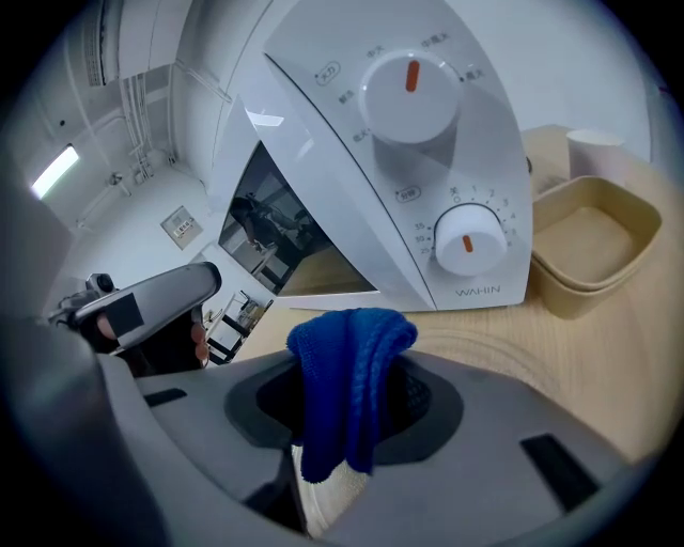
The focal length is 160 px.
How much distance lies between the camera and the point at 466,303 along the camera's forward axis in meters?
0.122

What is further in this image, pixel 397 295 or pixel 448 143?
pixel 397 295

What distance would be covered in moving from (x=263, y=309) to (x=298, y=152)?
265.4 centimetres

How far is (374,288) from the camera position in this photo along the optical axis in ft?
0.540

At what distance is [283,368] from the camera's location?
7.1 centimetres

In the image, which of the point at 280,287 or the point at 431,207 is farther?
the point at 280,287

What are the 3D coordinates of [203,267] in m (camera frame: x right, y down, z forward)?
(-0.096, -0.001, 0.089)

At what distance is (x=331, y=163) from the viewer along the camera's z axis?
67mm

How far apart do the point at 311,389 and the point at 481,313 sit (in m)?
0.160

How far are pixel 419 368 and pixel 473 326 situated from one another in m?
0.100

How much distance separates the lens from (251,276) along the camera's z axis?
31.7cm

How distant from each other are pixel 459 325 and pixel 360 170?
0.523 feet

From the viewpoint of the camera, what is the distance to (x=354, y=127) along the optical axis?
0.212 feet

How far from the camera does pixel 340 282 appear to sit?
0.607 ft

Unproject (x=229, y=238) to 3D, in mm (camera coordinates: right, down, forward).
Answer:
(-187, -50, 226)

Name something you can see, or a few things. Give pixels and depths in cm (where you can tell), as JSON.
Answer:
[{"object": "glass plate", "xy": [503, 348]}, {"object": "cloth", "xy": [346, 378], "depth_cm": 7.6}]

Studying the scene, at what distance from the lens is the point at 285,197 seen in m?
0.121
